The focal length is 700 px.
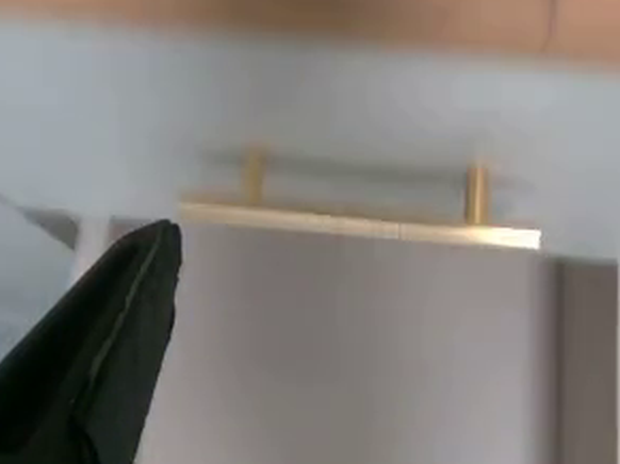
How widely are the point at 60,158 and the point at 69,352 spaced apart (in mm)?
259

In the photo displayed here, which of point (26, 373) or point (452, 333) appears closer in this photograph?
point (26, 373)

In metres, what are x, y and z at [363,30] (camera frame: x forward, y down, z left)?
(0.185, -0.053, -0.014)

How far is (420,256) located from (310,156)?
27.0cm

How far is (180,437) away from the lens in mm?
537

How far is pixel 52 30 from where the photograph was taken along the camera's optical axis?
22.9 cm

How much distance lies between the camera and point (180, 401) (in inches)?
21.44

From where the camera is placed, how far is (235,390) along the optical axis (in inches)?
21.42

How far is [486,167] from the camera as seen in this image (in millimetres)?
300

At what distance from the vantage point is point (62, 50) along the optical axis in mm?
239

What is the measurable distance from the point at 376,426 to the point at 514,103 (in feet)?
1.13

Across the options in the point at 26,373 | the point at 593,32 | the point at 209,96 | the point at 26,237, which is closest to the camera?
the point at 26,373

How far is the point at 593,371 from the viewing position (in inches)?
17.39

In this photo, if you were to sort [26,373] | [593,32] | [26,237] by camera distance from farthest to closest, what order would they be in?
1. [26,237]
2. [593,32]
3. [26,373]

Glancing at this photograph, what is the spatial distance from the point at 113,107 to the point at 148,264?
184 millimetres

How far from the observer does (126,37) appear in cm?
22.7

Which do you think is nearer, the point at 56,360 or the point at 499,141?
the point at 56,360

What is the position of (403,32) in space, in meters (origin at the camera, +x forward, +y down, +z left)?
(0.185, -0.053, -0.025)

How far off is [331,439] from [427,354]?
0.10 metres

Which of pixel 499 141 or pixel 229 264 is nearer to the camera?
pixel 499 141

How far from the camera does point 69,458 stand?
83 mm

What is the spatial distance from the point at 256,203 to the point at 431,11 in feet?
0.46

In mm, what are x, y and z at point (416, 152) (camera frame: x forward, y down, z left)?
(291, -33, -45)
